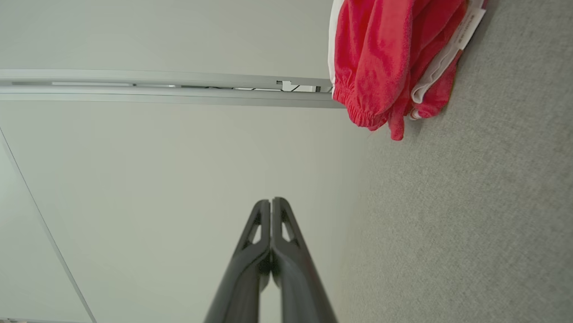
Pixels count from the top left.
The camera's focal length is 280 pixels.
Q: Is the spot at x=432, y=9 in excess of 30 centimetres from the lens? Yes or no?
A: no
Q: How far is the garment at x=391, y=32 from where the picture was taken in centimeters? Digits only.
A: 18.9
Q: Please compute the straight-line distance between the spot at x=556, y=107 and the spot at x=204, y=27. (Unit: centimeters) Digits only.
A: 56.9
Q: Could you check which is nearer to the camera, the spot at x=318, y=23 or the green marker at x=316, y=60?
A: not in frame
